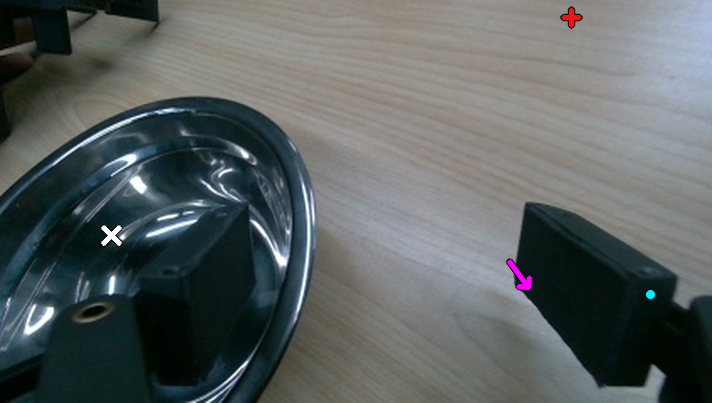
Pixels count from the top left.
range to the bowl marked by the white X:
16.1 cm
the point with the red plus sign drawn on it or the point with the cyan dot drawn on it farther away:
the point with the red plus sign drawn on it
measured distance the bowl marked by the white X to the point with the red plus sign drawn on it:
24.2 cm
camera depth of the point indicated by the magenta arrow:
9.2 cm
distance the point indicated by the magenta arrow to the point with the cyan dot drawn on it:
3.2 cm
